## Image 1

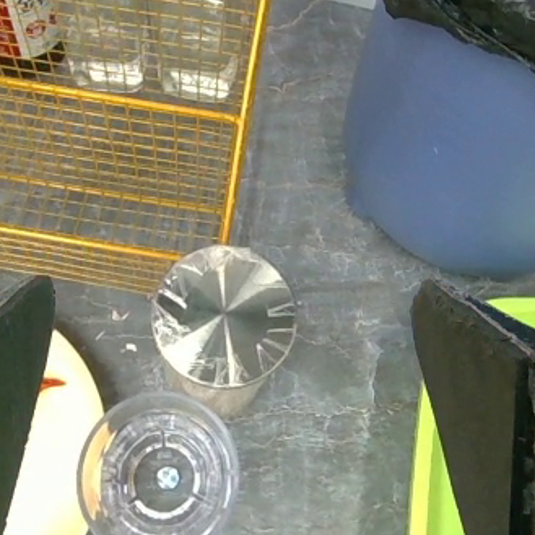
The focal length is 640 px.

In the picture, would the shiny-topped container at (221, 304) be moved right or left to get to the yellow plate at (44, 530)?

left

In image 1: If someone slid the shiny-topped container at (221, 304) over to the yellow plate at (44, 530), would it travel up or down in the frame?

down

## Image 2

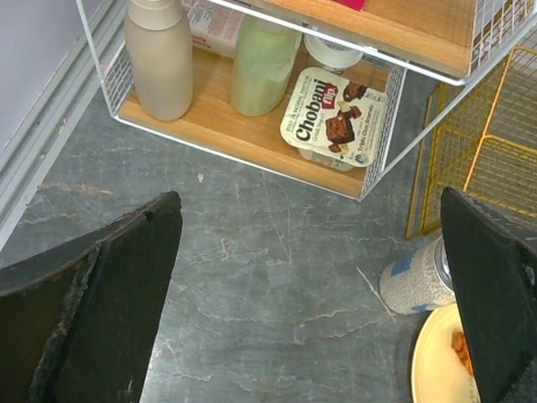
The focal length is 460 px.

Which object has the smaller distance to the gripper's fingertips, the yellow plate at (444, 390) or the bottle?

bottle

